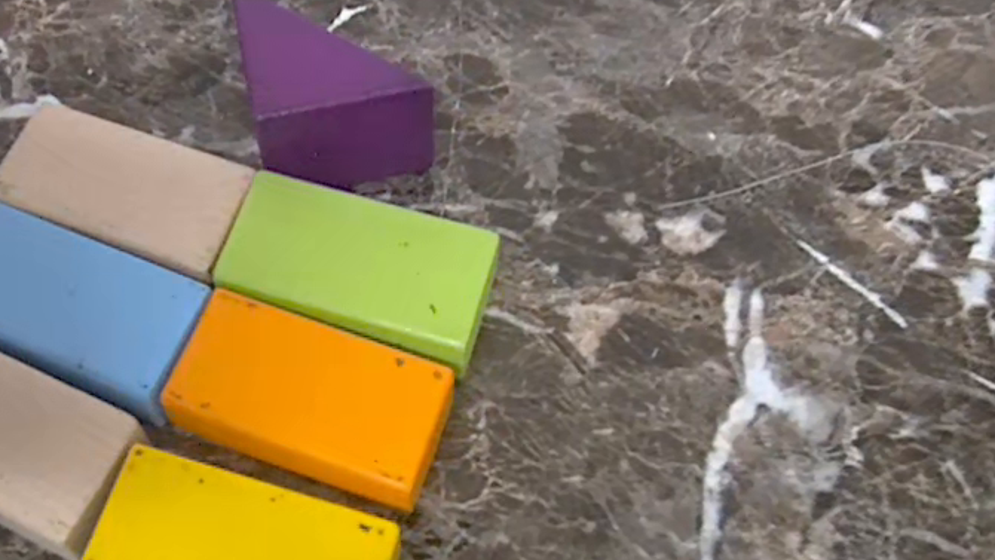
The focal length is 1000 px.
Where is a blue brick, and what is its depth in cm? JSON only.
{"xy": [58, 300], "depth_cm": 22.4}
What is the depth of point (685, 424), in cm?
22.4
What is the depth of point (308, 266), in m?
0.227
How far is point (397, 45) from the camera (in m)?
0.273
